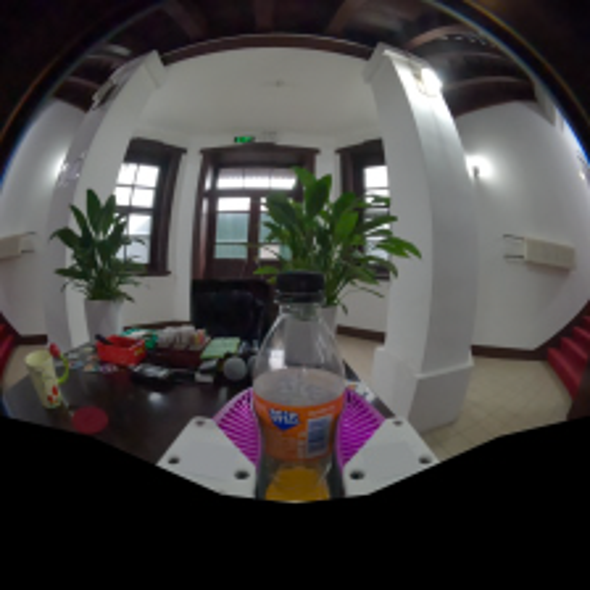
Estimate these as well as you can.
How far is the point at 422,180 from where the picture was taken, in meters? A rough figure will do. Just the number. 0.95
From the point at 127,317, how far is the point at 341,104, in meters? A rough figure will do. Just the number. 4.08
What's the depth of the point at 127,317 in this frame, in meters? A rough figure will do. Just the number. 2.50
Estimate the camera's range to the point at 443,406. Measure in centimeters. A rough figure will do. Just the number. 105
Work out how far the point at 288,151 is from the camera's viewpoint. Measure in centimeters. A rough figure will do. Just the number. 308
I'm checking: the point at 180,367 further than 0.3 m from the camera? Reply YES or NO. YES
